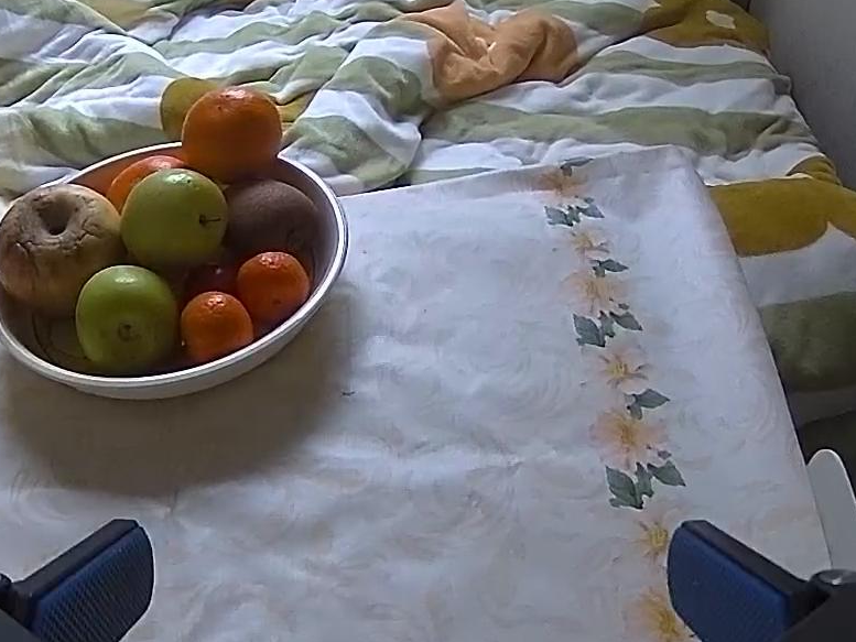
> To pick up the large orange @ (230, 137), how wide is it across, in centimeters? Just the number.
5.5
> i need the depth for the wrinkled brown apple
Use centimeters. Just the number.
38.6
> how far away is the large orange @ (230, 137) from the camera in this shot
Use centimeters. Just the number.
42.4
